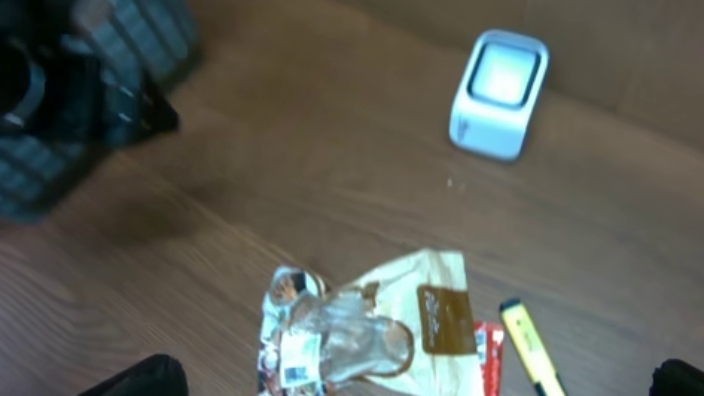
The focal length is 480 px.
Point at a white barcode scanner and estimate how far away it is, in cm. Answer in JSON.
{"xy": [500, 87], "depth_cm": 56.1}
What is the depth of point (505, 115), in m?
0.551
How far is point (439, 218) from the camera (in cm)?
56.8
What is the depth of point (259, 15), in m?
0.754
